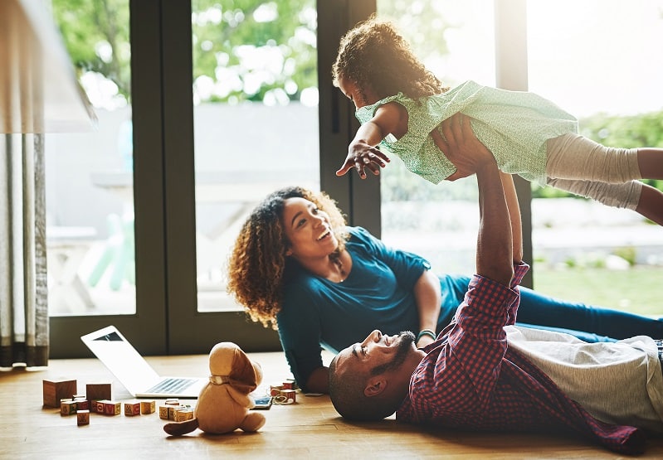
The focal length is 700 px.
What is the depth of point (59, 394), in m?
2.135
